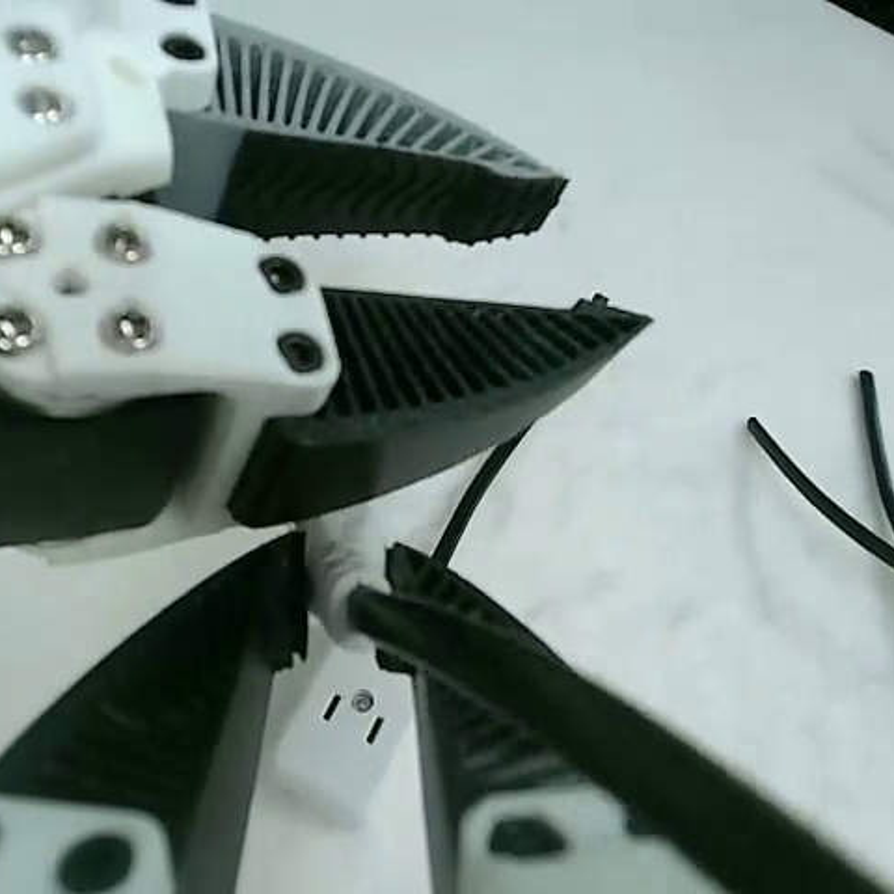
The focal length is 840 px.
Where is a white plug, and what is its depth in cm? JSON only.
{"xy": [338, 745], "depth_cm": 21.1}
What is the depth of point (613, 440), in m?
0.27
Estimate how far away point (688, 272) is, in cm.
31.7
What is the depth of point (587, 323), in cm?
12.0
